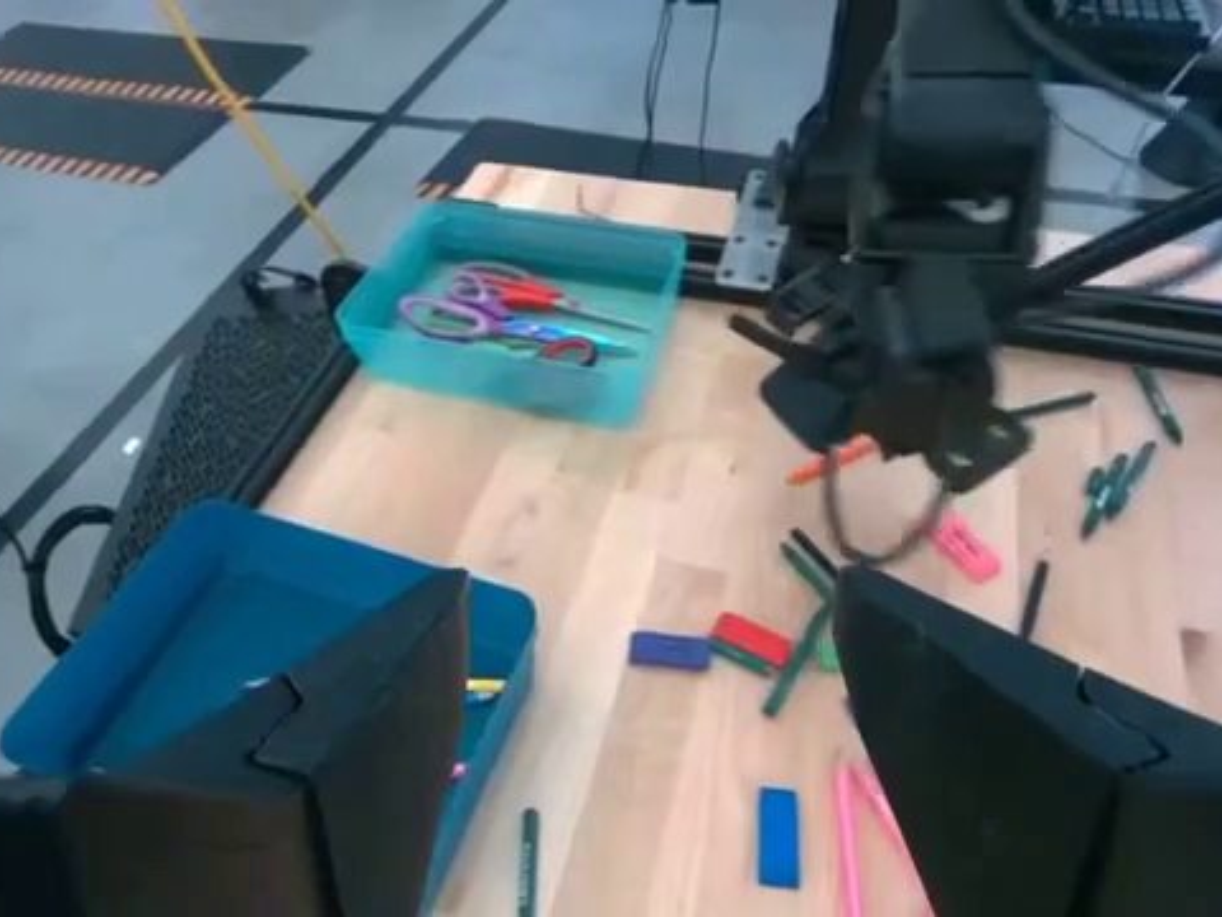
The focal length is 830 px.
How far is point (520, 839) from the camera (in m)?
0.46
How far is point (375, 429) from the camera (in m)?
0.67
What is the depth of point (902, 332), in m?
0.37
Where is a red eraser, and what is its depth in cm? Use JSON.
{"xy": [737, 627], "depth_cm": 53.0}
